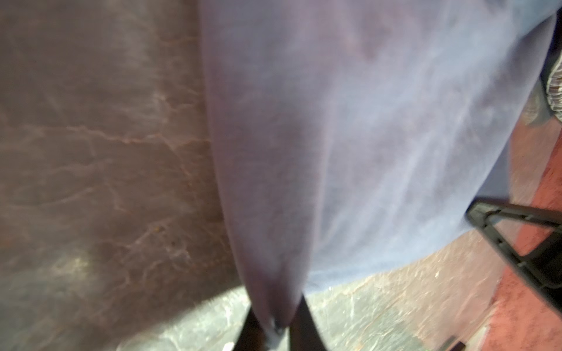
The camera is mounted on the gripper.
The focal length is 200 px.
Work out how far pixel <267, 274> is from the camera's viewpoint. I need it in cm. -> About 8.8cm
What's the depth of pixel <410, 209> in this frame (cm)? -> About 13.2cm
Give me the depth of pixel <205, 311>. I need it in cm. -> About 9.1cm
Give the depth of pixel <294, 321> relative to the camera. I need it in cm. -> About 6.7cm
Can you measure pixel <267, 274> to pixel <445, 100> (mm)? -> About 123mm
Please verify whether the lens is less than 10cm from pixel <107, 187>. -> Yes
